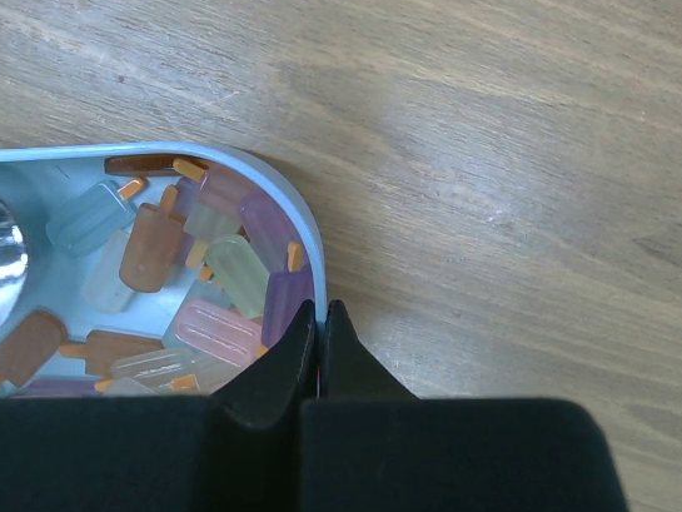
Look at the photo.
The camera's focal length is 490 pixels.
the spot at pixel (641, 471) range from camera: 7 inches
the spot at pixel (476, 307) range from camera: 7 inches
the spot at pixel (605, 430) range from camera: 7 inches
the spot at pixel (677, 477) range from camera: 7 inches
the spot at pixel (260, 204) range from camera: 6 inches
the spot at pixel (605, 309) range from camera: 7 inches
